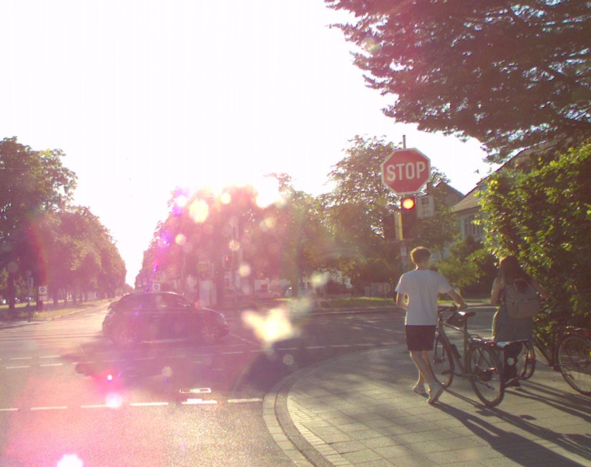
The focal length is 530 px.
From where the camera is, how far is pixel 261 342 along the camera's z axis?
566 inches

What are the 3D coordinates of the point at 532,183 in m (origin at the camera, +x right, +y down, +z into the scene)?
(3.17, -0.64, 9.02)

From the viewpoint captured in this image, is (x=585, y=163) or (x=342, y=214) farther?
(x=342, y=214)

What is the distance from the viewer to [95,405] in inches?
262

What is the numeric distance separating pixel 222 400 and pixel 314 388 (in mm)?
1425

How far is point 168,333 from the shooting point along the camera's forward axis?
1377cm

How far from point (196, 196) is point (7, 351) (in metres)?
32.8

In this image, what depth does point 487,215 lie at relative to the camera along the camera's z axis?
1073cm

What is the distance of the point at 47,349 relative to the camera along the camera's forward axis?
1306 centimetres

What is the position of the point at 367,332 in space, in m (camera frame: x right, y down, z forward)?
(1.93, 2.93, 16.86)

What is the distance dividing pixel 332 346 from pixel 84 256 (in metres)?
50.5

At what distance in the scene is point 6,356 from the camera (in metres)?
11.8

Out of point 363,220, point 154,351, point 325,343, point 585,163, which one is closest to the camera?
point 585,163

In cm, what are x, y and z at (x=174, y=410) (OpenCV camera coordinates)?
(-153, 222, 644)

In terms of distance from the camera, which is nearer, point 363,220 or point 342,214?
point 363,220

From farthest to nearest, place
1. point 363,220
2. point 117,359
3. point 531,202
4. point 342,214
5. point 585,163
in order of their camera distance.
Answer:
point 342,214 > point 363,220 > point 117,359 > point 531,202 > point 585,163

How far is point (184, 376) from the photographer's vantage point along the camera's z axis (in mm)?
9137

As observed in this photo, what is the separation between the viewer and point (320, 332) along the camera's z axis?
55.4ft

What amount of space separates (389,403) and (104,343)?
850cm

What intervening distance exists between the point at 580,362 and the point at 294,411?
324 centimetres

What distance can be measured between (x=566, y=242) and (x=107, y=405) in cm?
645

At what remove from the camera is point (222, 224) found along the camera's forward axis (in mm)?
34012

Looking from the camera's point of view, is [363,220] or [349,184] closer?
[363,220]
